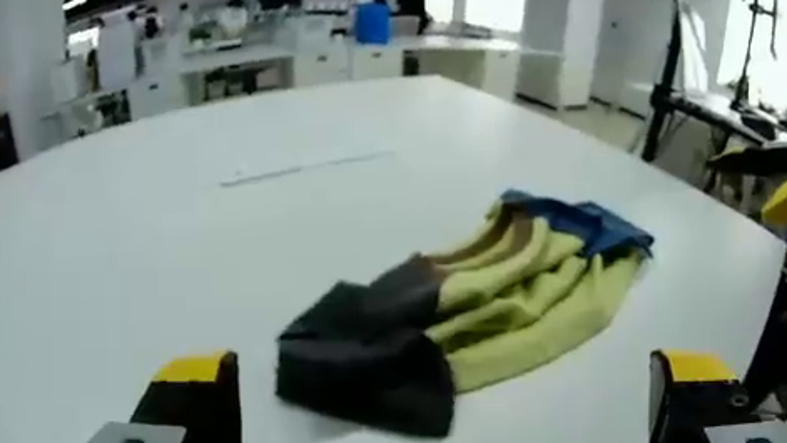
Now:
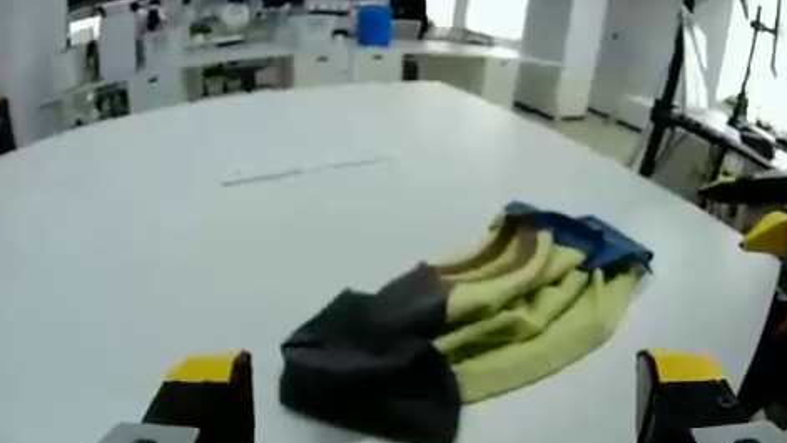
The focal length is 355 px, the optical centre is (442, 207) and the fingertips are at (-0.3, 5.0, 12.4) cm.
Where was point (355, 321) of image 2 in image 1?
[348, 312]
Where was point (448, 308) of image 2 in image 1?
[441, 297]
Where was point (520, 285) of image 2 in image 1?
[515, 272]
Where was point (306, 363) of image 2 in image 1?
[301, 354]
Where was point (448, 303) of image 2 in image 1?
[441, 292]
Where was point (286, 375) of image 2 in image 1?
[282, 366]
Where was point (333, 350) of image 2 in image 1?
[327, 341]
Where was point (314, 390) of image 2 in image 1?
[309, 381]
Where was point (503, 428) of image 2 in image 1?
[499, 418]
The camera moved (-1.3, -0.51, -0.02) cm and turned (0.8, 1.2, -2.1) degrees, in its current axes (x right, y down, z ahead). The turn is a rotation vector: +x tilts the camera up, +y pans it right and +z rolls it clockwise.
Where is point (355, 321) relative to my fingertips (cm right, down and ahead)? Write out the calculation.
Same point in image 1: (348, 312)
Lens distortion: small
Without the rotation = (348, 312) rotated by (-0.8, -1.2, 2.1) degrees = (336, 314)
Shift in x = 336 − 355 = -19 px
Pixels from centre = 336 − 442 = -106 px
Depth = (focal length × move right − pixels from centre × move ahead) ÷ shift = (355 × (-1.3) − (-106) × (-0.02)) ÷ (-19) = (-461.5 − 2.12) ÷ (-19) = -463.62 ÷ (-19) = 24.4 cm
Right of the camera ≈ -6.3 cm
Down from the camera ≈ 8.3 cm
From the fingertips = (right, down, depth) − fingertips = (-6.3, 8.3, 24.4) − (-0.3, 5.0, 12.4) = (-6.0, 3.3, 12.0) cm
Would the fingertips close on that exact spot? no
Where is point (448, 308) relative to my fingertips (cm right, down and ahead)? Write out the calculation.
Same point in image 1: (441, 297)
Lens distortion: small
Without the rotation = (441, 297) rotated by (-0.8, -1.2, 2.1) degrees = (430, 302)
Shift in x = 430 − 448 = -18 px
Pixels from centre = 430 − 442 = -12 px
Depth = (focal length × move right − pixels from centre × move ahead) ÷ shift = (355 × (-1.3) − (-12) × (-0.02)) ÷ (-18) = (-461.5 − 0.24) ÷ (-18) = -461.74 ÷ (-18) = 25.7 cm
Right of the camera ≈ 0.4 cm
Down from the camera ≈ 7.5 cm
From the fingertips = (right, down, depth) − fingertips = (0.4, 7.5, 25.7) − (-0.3, 5.0, 12.4) = (0.7, 2.5, 13.3) cm
Would the fingertips close on that exact spot? no
